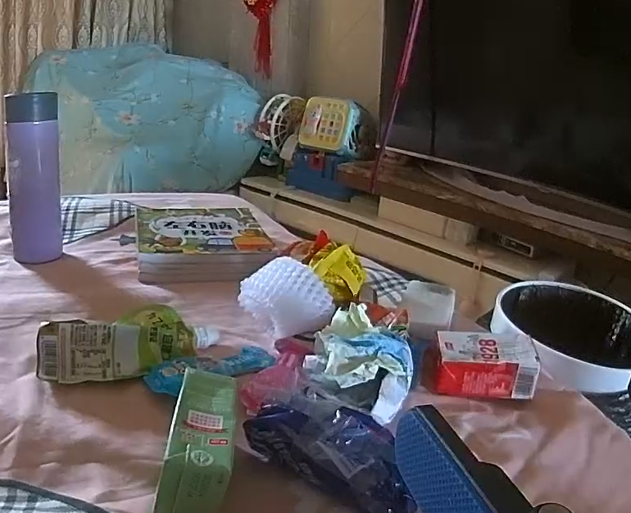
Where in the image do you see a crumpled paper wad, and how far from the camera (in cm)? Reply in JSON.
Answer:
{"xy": [368, 361], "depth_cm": 31.4}

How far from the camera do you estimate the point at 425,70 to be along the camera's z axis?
4.988ft

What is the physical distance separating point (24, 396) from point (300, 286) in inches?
9.14

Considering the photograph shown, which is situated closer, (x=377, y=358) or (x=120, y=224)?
(x=377, y=358)

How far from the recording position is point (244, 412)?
0.321 metres

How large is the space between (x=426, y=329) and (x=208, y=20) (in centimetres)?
238.2

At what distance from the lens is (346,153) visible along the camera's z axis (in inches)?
66.94

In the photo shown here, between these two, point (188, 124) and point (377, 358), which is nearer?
point (377, 358)

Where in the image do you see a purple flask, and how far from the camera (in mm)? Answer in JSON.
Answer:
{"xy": [34, 181], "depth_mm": 484}

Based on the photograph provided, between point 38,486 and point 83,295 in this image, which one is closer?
point 38,486

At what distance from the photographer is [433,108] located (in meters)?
1.547

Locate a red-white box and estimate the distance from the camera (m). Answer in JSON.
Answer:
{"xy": [478, 365], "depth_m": 0.365}

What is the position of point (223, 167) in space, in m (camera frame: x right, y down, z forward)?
(-0.336, -0.331, 1.837)

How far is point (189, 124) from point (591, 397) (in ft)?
5.591

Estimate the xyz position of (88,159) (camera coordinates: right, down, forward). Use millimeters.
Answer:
(-824, -368, 1709)

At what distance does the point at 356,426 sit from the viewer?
0.837ft

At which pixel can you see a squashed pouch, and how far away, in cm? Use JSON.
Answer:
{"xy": [114, 349], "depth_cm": 34.1}

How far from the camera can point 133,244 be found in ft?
1.933

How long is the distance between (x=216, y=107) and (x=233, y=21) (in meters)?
0.559

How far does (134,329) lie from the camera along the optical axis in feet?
1.161

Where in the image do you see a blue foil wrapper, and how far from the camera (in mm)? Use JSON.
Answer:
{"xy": [335, 456], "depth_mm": 246}

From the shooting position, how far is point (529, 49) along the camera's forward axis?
50.12 inches

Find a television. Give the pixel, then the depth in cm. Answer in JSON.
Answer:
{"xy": [569, 83], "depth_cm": 122.2}
